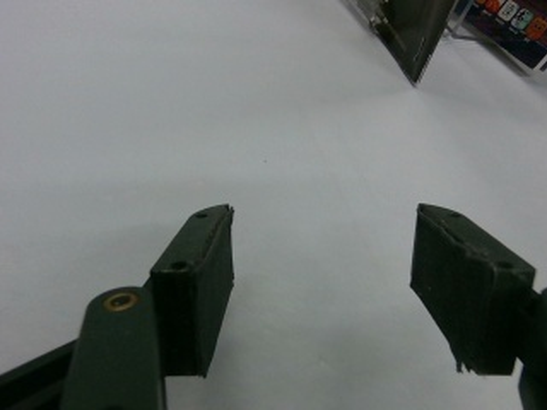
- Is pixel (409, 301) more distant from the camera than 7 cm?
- yes
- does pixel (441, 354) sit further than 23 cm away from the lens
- no
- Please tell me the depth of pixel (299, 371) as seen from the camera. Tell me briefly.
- I'd say 11.0 cm.
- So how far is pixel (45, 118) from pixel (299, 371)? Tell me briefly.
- Looks like 13.5 cm.
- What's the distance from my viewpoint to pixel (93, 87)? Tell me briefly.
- The depth is 16.9 cm.
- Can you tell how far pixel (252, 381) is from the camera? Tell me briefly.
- 10.6 cm from the camera.
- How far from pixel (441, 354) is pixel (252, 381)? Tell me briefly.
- I'd say 6.6 cm.
